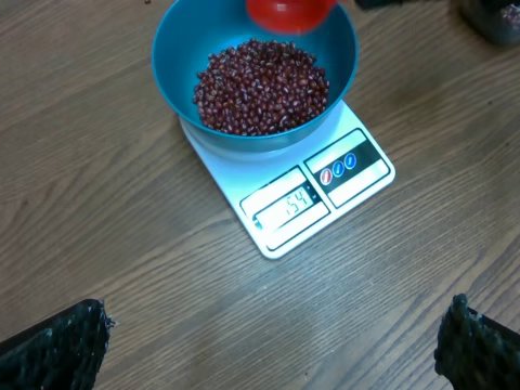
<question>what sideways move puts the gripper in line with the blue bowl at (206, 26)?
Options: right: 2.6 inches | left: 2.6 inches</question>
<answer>left: 2.6 inches</answer>
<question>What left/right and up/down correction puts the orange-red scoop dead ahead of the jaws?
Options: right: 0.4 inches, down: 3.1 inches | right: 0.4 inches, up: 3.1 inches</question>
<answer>right: 0.4 inches, up: 3.1 inches</answer>
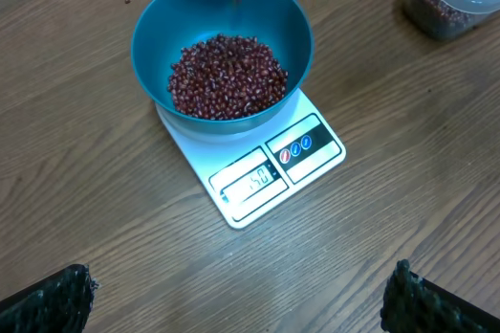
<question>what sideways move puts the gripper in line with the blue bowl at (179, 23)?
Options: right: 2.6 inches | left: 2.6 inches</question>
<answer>left: 2.6 inches</answer>
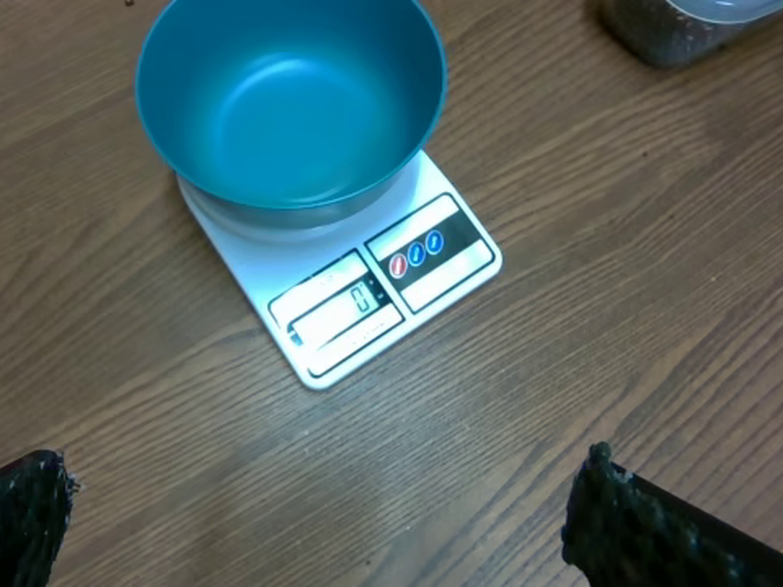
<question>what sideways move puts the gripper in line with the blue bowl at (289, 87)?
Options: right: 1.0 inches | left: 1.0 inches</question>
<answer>left: 1.0 inches</answer>
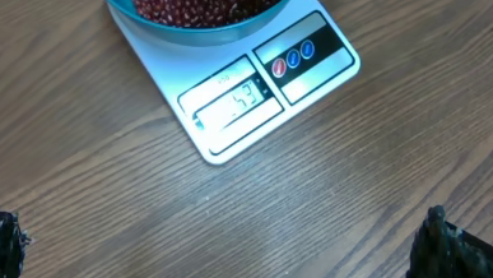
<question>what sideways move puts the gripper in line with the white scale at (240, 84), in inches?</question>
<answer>right: 0.5 inches</answer>
